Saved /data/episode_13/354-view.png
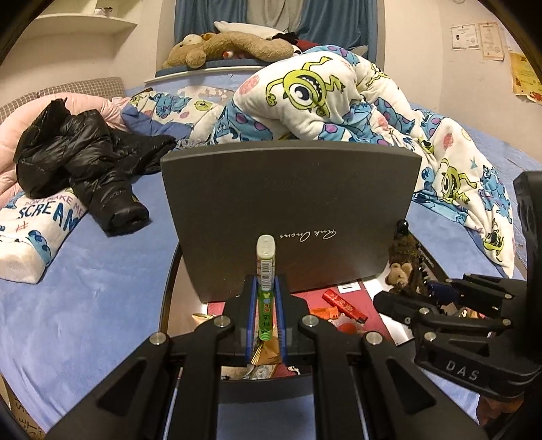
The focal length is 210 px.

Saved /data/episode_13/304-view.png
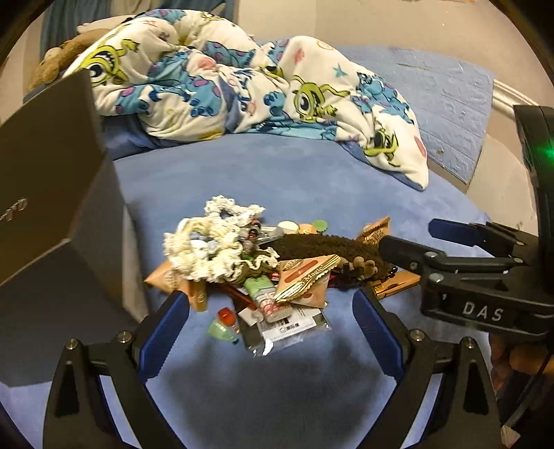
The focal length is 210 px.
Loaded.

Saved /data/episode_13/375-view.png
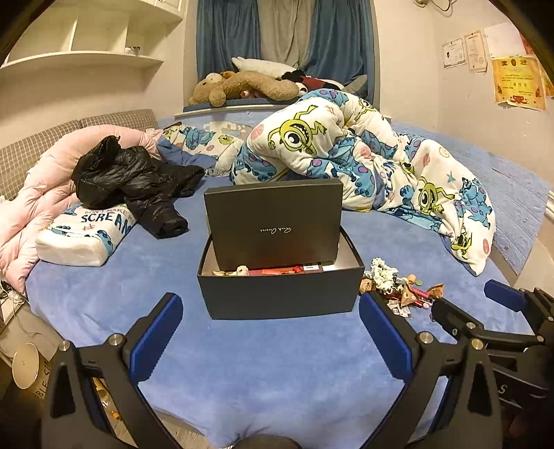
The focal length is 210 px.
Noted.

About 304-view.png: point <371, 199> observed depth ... 30.9 centimeters.
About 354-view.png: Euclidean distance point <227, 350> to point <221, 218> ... 16.3 centimeters.
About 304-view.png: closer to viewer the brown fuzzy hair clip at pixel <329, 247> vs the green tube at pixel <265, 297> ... The green tube.
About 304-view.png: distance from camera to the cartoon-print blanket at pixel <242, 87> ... 52.8 centimeters.
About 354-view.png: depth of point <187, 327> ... 20.3 centimeters.
